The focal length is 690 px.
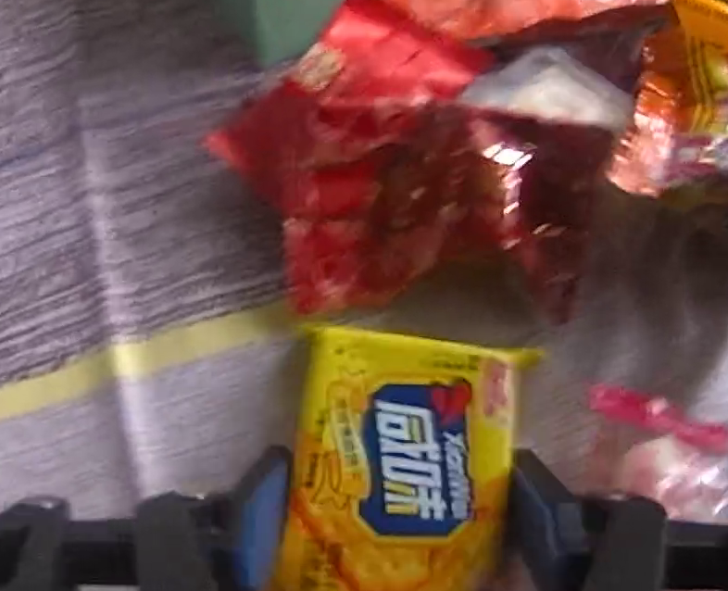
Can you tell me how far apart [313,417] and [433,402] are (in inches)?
1.02

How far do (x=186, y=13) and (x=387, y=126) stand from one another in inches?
4.66

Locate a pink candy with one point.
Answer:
(662, 431)

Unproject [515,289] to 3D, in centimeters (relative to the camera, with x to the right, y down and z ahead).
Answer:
(4.2, -0.2, 18.9)

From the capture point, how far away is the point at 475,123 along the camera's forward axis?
0.582ft

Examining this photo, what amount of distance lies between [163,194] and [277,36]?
0.066m

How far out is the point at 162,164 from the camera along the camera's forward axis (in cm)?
21.3

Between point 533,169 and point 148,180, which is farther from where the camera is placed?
point 148,180

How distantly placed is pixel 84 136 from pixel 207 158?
0.048 metres

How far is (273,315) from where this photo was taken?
188 mm

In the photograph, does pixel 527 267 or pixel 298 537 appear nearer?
pixel 298 537

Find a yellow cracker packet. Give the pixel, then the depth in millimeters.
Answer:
(404, 486), 138 millimeters

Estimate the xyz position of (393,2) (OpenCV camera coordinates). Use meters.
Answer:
(0.009, -0.099, 0.219)

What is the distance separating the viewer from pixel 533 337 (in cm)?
18.3

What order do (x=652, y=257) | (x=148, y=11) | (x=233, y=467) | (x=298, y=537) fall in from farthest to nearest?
(x=148, y=11)
(x=652, y=257)
(x=233, y=467)
(x=298, y=537)

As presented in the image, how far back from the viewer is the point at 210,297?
191 mm

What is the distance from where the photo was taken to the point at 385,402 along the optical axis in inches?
5.78

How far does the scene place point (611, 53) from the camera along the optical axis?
0.715 feet

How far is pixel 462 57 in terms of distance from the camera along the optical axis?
19.8cm
